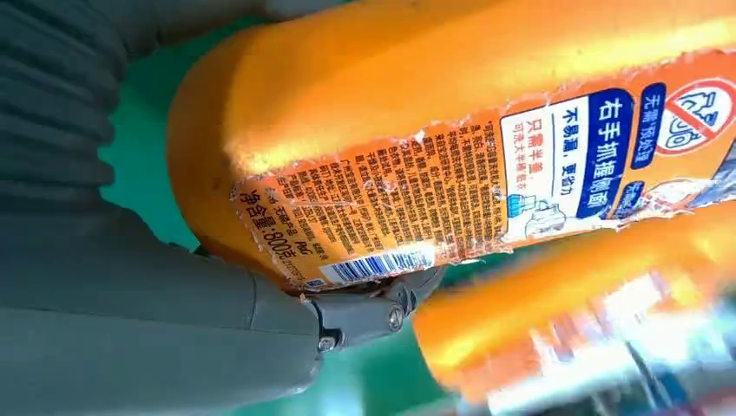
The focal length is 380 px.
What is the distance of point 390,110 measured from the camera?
0.296ft

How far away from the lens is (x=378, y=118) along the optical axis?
0.091m

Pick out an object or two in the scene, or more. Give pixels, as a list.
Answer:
- label (486, 186)
